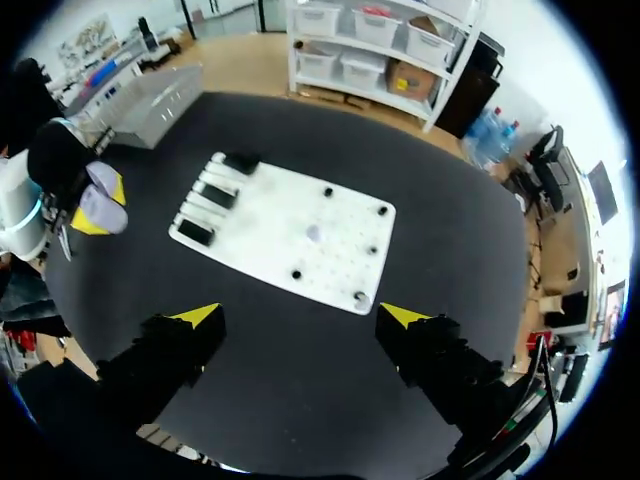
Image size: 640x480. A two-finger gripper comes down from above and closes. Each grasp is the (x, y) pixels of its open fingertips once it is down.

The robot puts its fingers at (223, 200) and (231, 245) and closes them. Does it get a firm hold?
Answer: No

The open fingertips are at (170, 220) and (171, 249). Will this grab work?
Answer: No

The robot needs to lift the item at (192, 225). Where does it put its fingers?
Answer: [[193, 250], [205, 221]]

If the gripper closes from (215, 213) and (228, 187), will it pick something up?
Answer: Yes

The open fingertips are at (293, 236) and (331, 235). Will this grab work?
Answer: Yes

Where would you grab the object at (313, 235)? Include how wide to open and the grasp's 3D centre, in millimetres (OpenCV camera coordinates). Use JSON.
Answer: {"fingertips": [[298, 242], [325, 235]], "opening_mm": 34, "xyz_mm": [6, 7, 259]}

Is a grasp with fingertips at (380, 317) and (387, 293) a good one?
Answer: No

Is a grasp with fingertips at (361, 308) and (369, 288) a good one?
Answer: Yes

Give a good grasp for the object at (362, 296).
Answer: [[358, 309], [366, 285]]

